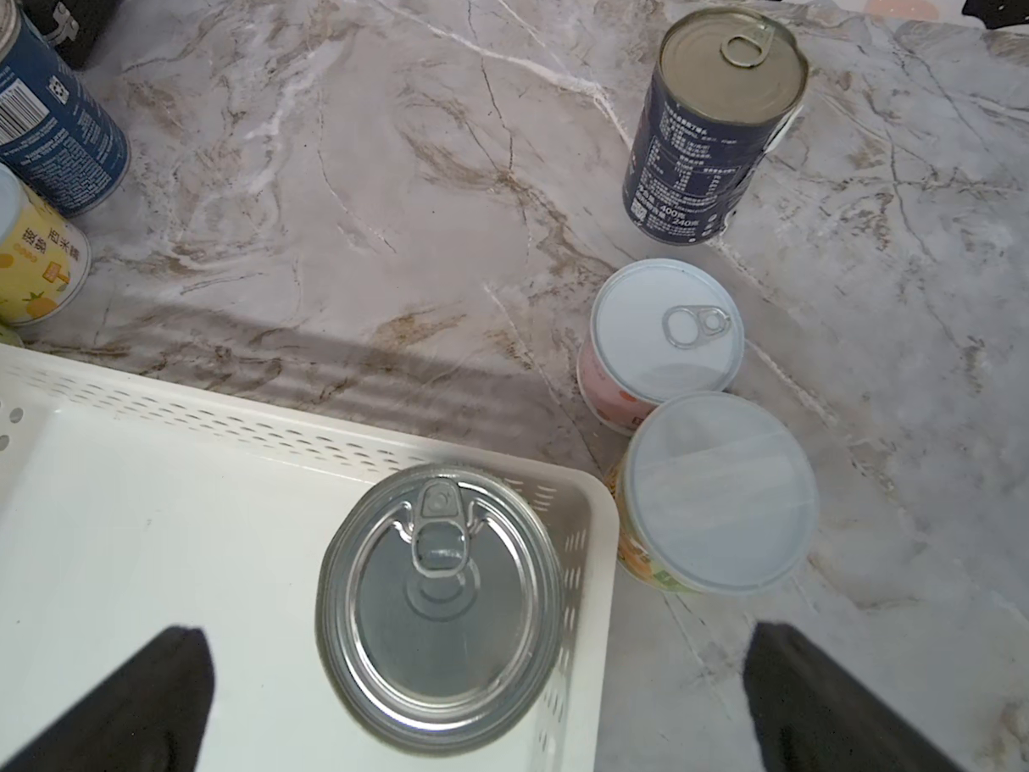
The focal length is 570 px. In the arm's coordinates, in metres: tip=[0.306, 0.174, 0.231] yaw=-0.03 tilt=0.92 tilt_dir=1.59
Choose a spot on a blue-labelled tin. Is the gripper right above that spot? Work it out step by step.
Blue-labelled tin: at (440, 609)
Spot straight below the gripper: (505, 643)
Offset right in the image ≈ -0.022 m
Offset up in the image ≈ 0.010 m
Image right, in the arm's axes = (cos(yaw), sin(yaw)) = (cos(-0.03), sin(-0.03)) = (1.000, -0.030)
Image up, in the arm's axes = (-sin(yaw), cos(yaw)) = (0.030, 1.000)
Move = offset right * image right + offset up * image up = -0.022 * (1.000, -0.030) + 0.010 * (0.030, 1.000) = (-0.022, 0.011) m
Target = tip + move = (0.306, 0.174) + (-0.022, 0.011) = (0.284, 0.185) m
Length of the move = sqrt((-0.022)^2 + 0.011^2) = 0.025 m
Lined up (within 0.02 m)? 0.025 >= 0.02, so no
